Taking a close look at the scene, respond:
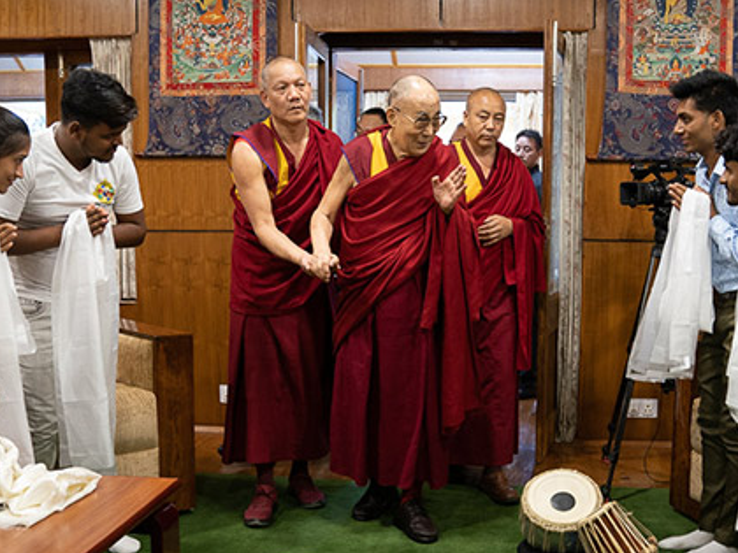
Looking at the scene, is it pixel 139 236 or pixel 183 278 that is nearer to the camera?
pixel 139 236

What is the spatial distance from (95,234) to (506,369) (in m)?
1.55

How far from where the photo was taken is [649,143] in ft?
13.8

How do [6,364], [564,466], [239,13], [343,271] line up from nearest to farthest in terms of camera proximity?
[6,364]
[343,271]
[564,466]
[239,13]

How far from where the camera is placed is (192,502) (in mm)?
3286

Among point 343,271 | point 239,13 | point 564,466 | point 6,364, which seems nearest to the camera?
point 6,364

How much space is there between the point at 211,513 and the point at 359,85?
9.84 ft

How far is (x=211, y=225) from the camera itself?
466 cm

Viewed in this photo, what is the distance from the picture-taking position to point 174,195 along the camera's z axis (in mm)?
4684

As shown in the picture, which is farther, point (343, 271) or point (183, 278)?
point (183, 278)

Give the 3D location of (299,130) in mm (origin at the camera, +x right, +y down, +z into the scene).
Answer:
(-246, -524, 3263)

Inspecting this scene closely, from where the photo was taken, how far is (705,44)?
4160mm

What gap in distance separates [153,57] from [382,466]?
2609mm

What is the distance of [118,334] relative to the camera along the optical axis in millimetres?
3079

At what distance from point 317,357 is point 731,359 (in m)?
1.60

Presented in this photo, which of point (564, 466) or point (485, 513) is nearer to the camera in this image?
point (485, 513)

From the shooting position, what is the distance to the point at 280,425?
3240mm

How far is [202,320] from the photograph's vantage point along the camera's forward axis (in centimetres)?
470

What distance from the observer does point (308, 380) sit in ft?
10.8

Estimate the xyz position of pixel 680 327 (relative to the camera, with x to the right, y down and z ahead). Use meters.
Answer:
(0.97, 0.16, 2.68)

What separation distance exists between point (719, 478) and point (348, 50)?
2.96 meters

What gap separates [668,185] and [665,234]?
0.19 metres

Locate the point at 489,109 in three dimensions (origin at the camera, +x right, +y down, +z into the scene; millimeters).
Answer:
(477, -658, 3512)
